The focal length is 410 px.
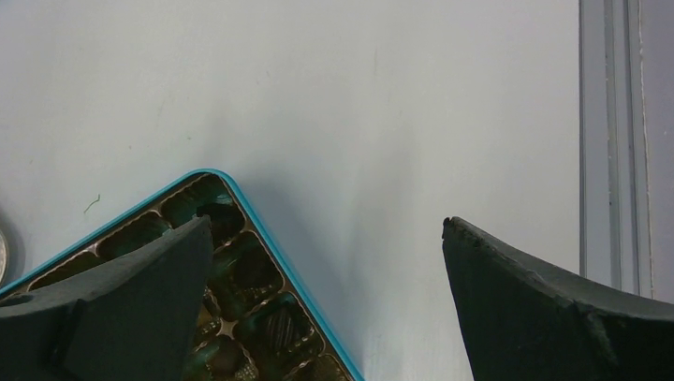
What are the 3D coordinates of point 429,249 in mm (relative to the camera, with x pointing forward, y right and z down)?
(301, 68, 43)

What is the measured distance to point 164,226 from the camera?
25.3 centimetres

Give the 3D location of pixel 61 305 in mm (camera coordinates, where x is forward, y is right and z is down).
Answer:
(70, -48, 20)

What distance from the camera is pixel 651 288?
1.084 ft

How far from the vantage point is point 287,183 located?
1.000 feet

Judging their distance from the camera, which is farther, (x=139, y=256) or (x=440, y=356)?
(x=440, y=356)

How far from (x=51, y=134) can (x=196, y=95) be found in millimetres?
112

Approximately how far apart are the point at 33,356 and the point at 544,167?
0.336m

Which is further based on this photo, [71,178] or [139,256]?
[71,178]

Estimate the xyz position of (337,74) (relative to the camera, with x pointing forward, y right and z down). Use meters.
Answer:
(0.325, 0.000, -0.094)

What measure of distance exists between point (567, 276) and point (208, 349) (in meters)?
0.228

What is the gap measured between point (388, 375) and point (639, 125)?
0.313 m

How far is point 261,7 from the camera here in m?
0.334

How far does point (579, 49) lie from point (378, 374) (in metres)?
0.315

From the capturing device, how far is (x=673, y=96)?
351mm

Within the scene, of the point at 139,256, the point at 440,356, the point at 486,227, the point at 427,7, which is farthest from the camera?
the point at 427,7

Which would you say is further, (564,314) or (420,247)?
(420,247)

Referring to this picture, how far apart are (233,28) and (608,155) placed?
32.9 cm

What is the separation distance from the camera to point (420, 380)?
28.2cm

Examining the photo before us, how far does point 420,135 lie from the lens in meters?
0.319

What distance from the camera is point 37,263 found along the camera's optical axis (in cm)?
28.2

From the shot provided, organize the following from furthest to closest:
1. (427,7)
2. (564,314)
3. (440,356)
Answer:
1. (427,7)
2. (440,356)
3. (564,314)

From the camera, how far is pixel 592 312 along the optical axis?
0.217 ft
